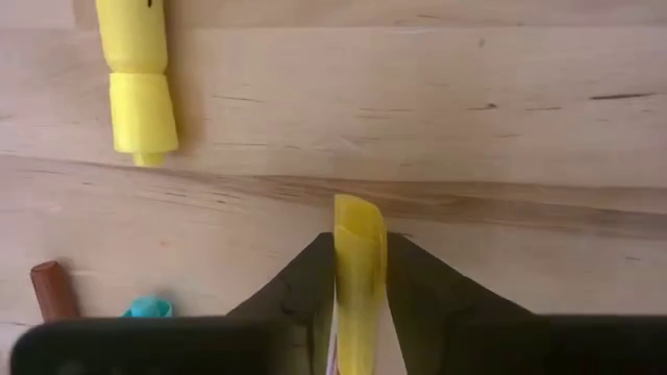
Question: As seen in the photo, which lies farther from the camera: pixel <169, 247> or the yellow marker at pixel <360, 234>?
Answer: pixel <169, 247>

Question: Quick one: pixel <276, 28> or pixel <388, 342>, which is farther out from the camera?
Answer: pixel <388, 342>

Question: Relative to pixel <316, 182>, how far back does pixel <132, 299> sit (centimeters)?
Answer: 3.0 cm

